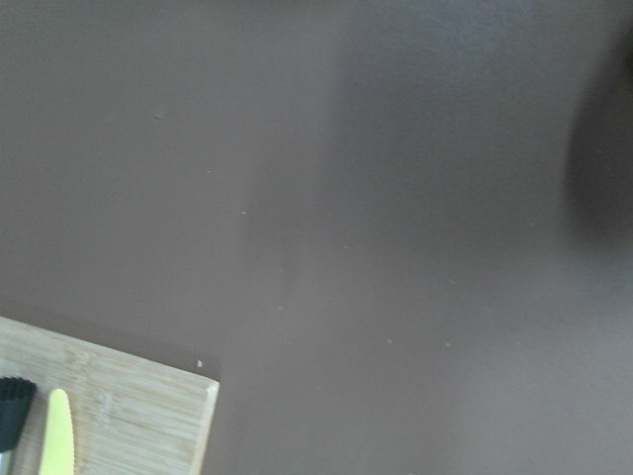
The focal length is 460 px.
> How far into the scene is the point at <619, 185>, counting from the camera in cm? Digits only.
25.2
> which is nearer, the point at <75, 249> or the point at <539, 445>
point at <539, 445>
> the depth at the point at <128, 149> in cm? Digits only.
29.8
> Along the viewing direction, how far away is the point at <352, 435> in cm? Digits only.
27.2
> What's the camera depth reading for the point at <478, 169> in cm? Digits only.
26.3
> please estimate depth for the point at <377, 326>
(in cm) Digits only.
27.1
